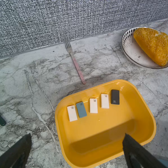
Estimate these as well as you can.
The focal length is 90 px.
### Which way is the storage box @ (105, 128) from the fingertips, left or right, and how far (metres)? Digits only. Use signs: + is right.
+0.091

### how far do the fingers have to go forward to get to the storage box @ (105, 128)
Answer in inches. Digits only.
5.4

